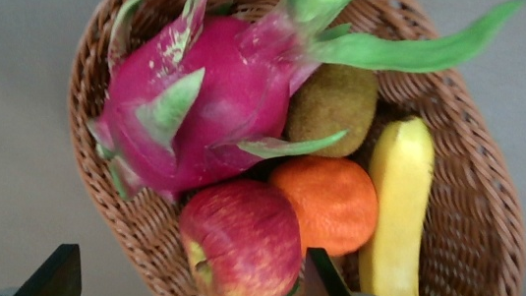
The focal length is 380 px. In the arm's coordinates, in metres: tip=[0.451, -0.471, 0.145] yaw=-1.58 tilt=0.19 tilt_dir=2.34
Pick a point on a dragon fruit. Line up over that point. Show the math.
Dragon fruit: pixel (193, 115)
Spot straight below the gripper: (207, 229)
Offset right in the picture: about -0.004 m
Offset up in the picture: about 0.062 m
Picture right, in the arm's axes = (cos(yaw), sin(yaw)) = (cos(-1.58), sin(-1.58)) = (-0.009, -1.000)
Picture up, in the arm's axes = (-sin(yaw), cos(yaw)) = (1.000, -0.009)
Move = offset right * picture right + offset up * picture up = -0.004 * (-0.009, -1.000) + 0.062 * (1.000, -0.009) = (0.062, 0.003) m
New position = tip + move = (0.451, -0.471) + (0.062, 0.003) = (0.513, -0.468) m
Distance to move = sqrt(0.062^2 + 0.003^2) = 0.062 m
Lined up to begin with (within 0.02 m)? 0.062 >= 0.02, so no
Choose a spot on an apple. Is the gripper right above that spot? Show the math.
Apple: pixel (239, 228)
Spot straight below the gripper: (207, 229)
Offset right in the picture: about 0.017 m
Offset up in the picture: about 0.002 m
Picture right, in the arm's axes = (cos(yaw), sin(yaw)) = (cos(-1.58), sin(-1.58)) = (-0.009, -1.000)
Picture up, in the arm's axes = (-sin(yaw), cos(yaw)) = (1.000, -0.009)
Move = offset right * picture right + offset up * picture up = 0.017 * (-0.009, -1.000) + 0.002 * (1.000, -0.009) = (0.002, -0.017) m
New position = tip + move = (0.451, -0.471) + (0.002, -0.017) = (0.453, -0.488) m
Distance to move = sqrt(0.002^2 + (-0.017)^2) = 0.017 m
Lined up (within 0.02 m)? 0.017 < 0.02, so yes
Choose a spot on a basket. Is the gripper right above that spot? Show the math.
Basket: pixel (473, 244)
Spot straight below the gripper: (207, 229)
Offset right in the picture: about 0.167 m
Offset up in the picture: about -0.039 m
Picture right, in the arm's axes = (cos(yaw), sin(yaw)) = (cos(-1.58), sin(-1.58)) = (-0.009, -1.000)
Picture up, in the arm's axes = (-sin(yaw), cos(yaw)) = (1.000, -0.009)
Move = offset right * picture right + offset up * picture up = 0.167 * (-0.009, -1.000) + (-0.039) * (1.000, -0.009) = (-0.041, -0.167) m
New position = tip + move = (0.451, -0.471) + (-0.041, -0.167) = (0.410, -0.638) m
Distance to move = sqrt((-0.041)^2 + (-0.167)^2) = 0.172 m
Lined up (within 0.02 m)? 0.172 >= 0.02, so no
